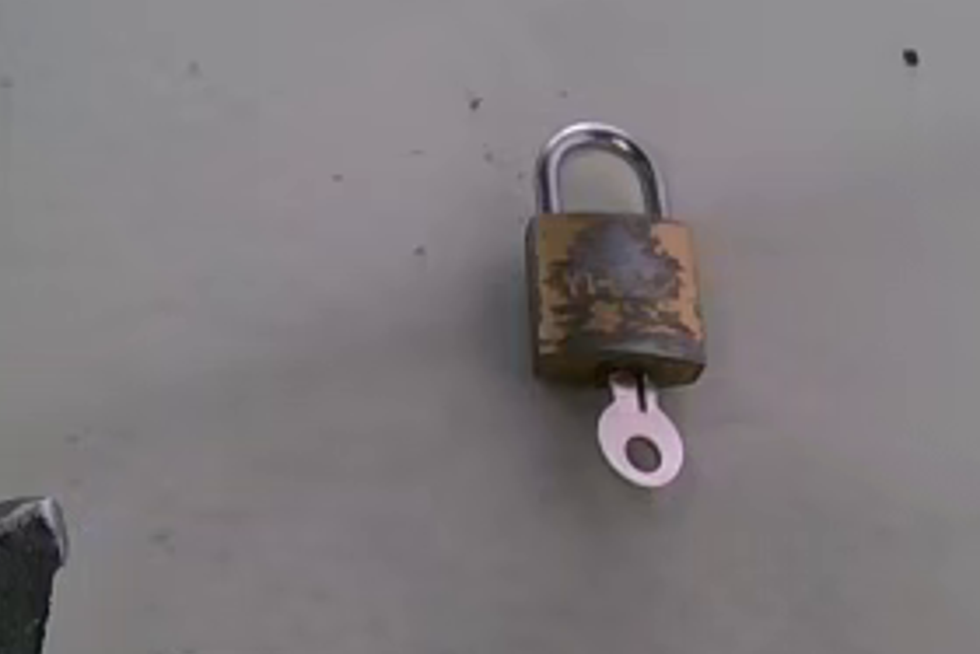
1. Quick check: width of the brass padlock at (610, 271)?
2.4 cm
